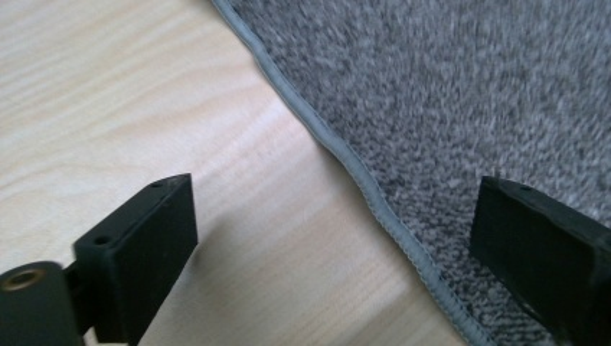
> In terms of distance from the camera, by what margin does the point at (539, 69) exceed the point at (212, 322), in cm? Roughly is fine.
3 centimeters
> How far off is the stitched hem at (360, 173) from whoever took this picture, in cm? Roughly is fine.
11 centimeters
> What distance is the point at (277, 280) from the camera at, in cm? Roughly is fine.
10 centimeters
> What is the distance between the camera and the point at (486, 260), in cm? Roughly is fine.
8 centimeters
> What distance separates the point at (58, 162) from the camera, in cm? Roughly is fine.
12 centimeters
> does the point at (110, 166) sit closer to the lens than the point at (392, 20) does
yes
